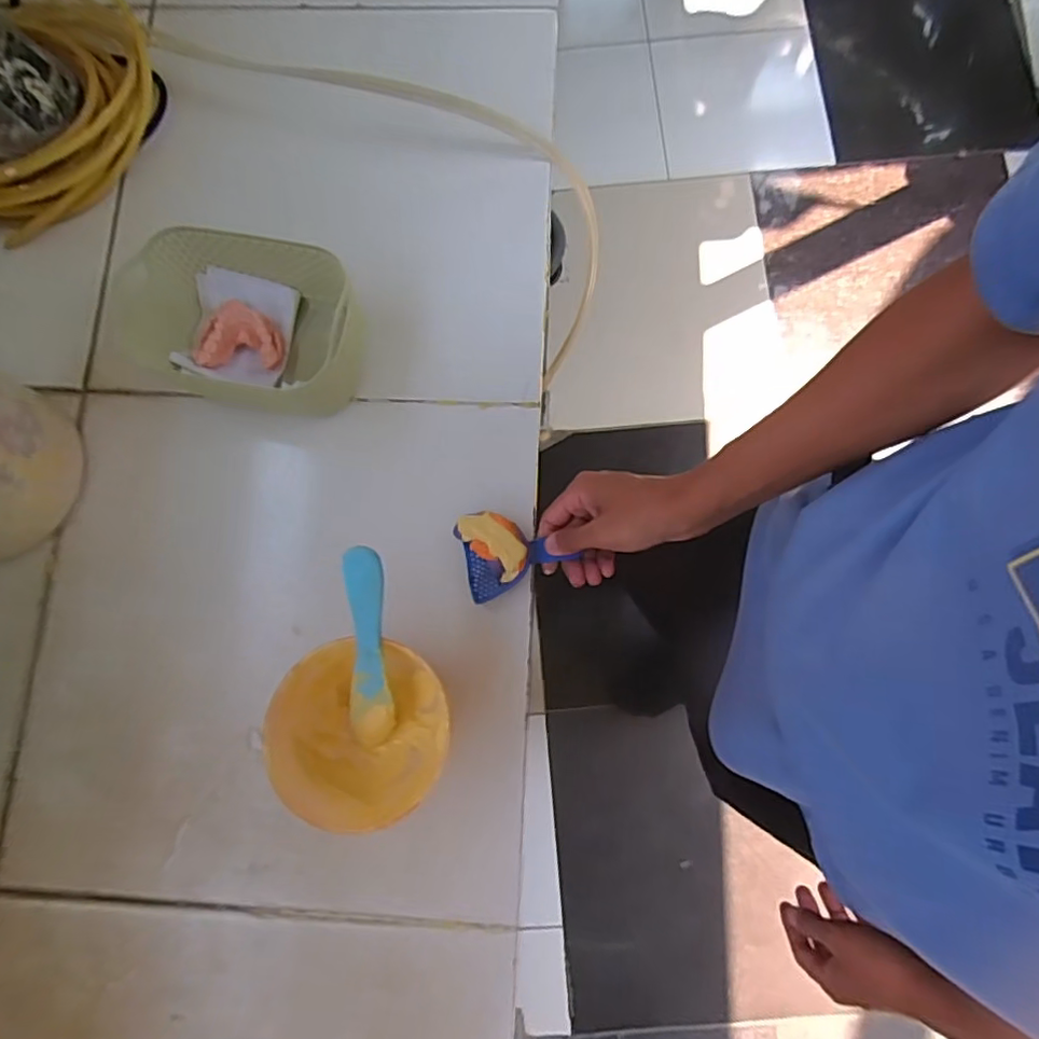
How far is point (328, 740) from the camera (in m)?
0.398
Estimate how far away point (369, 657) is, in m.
0.406
